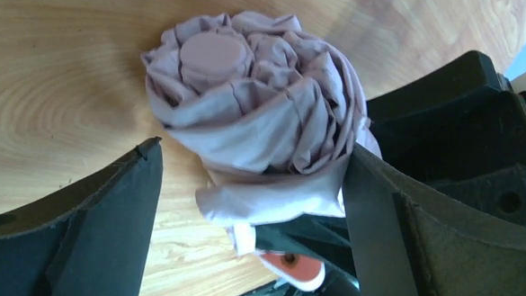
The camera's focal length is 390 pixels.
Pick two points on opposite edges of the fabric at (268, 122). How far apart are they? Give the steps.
Physical size ≈ 7.9 cm
Endpoints: (218, 16), (311, 213)
Size in the image = √((311 − 218)² + (213 − 16)²) = 218 px
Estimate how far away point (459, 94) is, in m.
0.164
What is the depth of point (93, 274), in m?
0.084
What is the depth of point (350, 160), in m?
0.134
